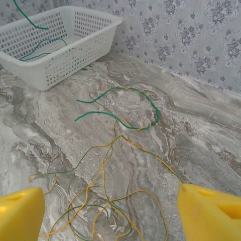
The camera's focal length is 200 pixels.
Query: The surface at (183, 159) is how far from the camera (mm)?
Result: 362 millimetres or so.
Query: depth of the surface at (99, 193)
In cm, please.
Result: The surface at (99, 193) sits about 31.3 centimetres away.
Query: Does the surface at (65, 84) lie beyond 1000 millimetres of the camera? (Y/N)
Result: N
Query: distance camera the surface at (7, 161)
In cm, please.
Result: 34.9 centimetres, roughly.
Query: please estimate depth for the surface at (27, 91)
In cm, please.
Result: Approximately 50.2 centimetres.
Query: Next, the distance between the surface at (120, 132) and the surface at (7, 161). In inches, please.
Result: Around 8.8 inches.
